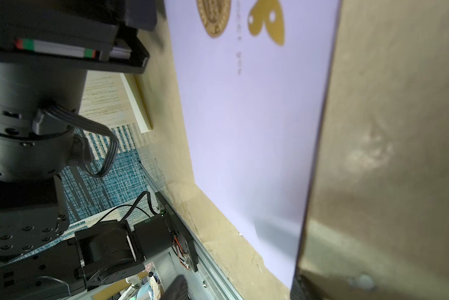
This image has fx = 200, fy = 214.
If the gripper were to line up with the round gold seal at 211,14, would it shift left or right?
From what I can see, left.

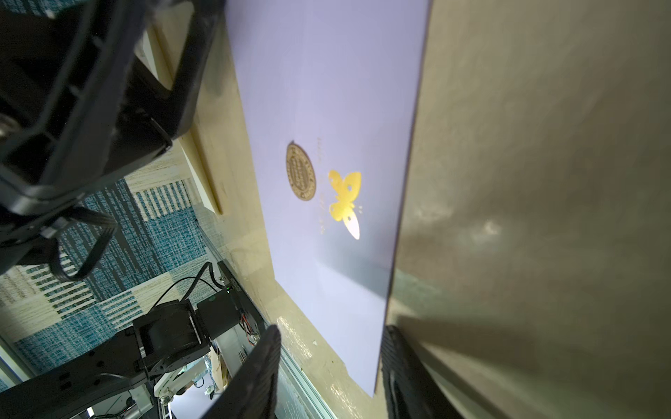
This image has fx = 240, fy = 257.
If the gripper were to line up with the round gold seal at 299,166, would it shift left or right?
From what I can see, left.

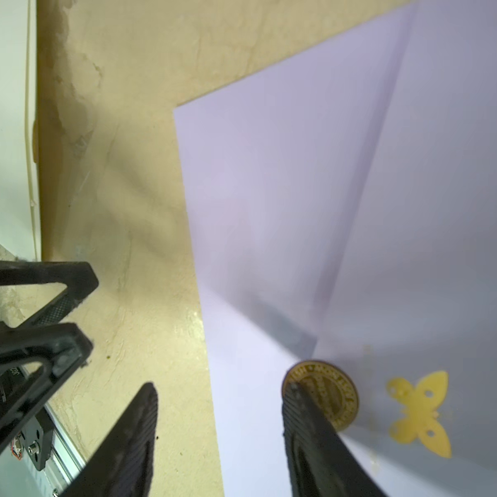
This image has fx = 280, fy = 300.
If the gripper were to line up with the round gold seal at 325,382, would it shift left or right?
From what I can see, right.

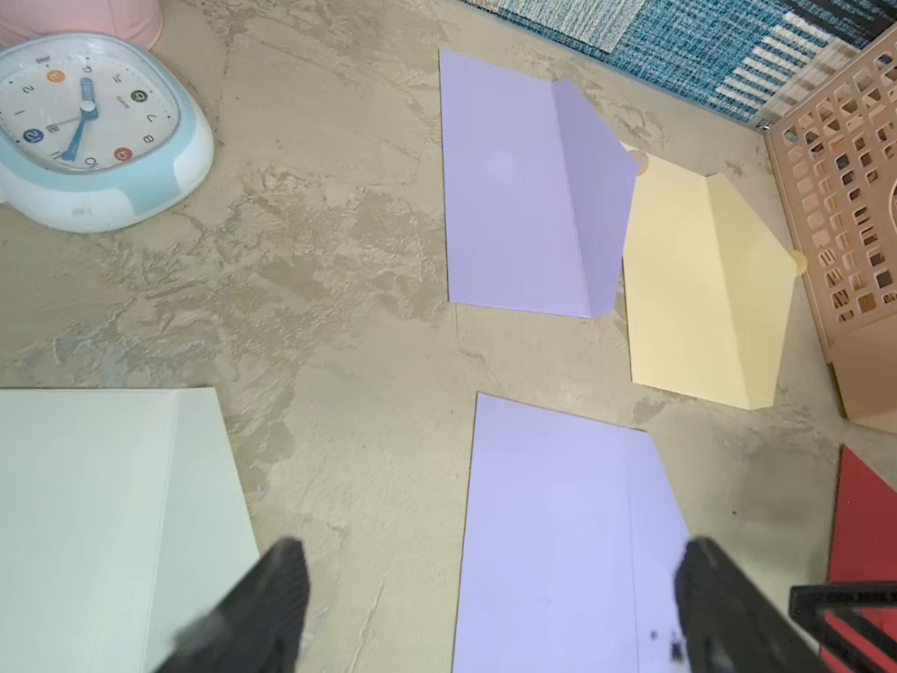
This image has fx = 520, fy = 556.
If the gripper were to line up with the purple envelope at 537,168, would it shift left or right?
From what I can see, right.

